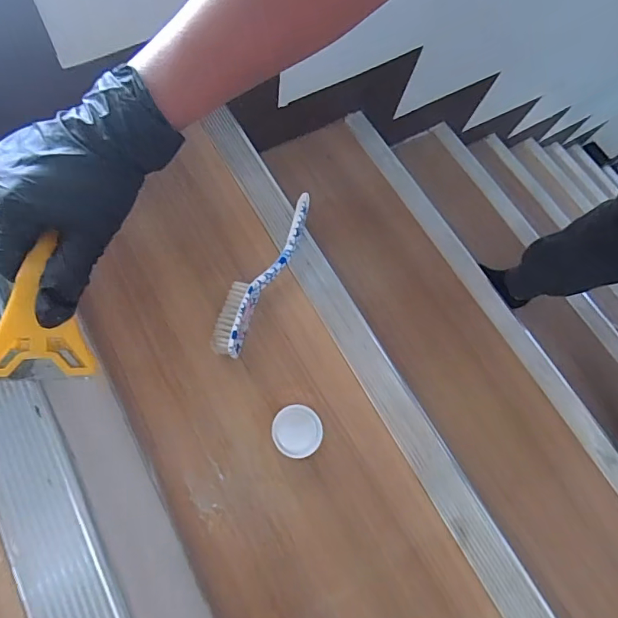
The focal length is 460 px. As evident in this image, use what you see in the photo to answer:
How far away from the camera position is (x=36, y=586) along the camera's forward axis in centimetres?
23.6

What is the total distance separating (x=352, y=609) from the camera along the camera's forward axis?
0.437 m

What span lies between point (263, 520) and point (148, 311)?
237mm

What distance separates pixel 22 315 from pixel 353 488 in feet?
1.132

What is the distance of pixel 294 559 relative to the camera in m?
0.440

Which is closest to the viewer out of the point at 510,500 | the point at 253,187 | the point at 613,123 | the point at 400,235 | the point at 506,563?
the point at 506,563

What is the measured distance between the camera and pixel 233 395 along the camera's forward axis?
18.84 inches

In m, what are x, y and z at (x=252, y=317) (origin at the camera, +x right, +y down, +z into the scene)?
(-0.062, 0.008, 0.494)

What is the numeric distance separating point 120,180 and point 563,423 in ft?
2.365

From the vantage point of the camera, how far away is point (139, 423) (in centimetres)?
45.3

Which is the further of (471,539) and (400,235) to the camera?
(400,235)

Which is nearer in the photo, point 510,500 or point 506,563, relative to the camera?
point 506,563

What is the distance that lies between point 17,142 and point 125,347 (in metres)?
0.254

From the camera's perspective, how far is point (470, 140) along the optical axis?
128.0cm

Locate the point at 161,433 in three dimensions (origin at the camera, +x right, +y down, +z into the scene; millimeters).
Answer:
(-148, 122, 454)

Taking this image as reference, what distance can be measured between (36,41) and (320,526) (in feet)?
1.806

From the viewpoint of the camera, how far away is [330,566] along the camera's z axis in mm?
443

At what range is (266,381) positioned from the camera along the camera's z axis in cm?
48.7

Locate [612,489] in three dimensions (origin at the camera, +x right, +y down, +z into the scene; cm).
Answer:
(42.1, 25.1, 71.2)

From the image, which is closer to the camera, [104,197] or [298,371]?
[104,197]

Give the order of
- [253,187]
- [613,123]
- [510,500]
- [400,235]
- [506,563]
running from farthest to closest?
[613,123] > [400,235] > [510,500] > [253,187] > [506,563]

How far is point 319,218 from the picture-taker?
2.504ft

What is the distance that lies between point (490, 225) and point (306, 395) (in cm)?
87.7
